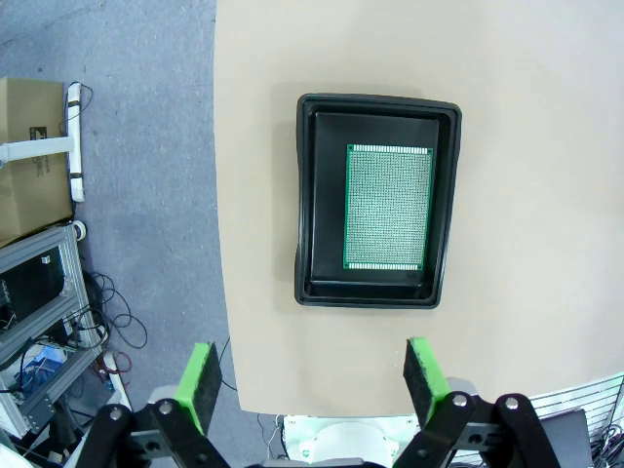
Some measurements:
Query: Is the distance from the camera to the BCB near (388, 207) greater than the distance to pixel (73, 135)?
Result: no
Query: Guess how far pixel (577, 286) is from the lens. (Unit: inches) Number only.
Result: 13.8
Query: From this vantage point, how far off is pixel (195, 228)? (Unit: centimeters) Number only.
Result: 129.4
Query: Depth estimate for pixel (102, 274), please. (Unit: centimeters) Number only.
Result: 135.4
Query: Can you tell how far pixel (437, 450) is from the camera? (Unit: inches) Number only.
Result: 2.9
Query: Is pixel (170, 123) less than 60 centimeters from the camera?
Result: no
